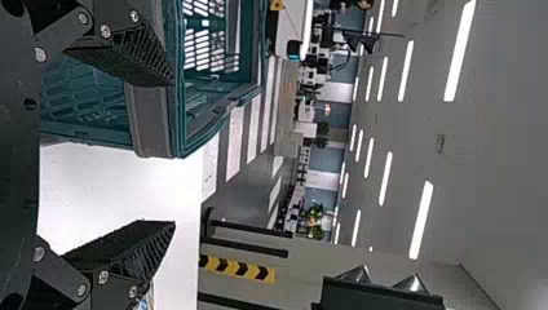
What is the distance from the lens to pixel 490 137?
2772 mm

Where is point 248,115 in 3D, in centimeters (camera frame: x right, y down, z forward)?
(-35.8, -54.0, 397.7)

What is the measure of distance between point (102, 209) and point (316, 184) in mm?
10841

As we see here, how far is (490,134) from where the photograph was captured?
9.118 feet

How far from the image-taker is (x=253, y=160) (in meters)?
4.71

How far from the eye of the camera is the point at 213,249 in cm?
269.3

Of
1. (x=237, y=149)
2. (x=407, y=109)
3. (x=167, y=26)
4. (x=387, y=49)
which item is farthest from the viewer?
(x=387, y=49)

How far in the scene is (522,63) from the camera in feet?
8.11

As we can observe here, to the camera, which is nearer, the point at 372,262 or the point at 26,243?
the point at 26,243

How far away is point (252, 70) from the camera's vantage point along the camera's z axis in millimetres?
469

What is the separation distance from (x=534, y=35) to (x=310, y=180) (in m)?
8.91

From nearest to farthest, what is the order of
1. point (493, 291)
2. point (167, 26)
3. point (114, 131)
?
point (167, 26), point (114, 131), point (493, 291)

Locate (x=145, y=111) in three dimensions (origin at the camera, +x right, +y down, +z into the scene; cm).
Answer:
(-9.7, -3.2, 21.0)

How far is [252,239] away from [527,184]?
2521mm

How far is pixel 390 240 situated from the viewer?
17.550 feet

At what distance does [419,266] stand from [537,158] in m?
1.43

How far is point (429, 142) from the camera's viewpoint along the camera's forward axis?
13.946ft

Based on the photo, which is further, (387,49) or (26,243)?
(387,49)

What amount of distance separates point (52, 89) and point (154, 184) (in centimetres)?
28.0

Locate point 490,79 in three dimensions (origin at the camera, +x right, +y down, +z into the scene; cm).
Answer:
(227.5, -78.3, 291.9)

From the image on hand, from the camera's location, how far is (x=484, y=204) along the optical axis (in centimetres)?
270.9

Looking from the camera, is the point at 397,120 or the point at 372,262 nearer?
the point at 372,262

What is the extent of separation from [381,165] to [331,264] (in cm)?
479.8
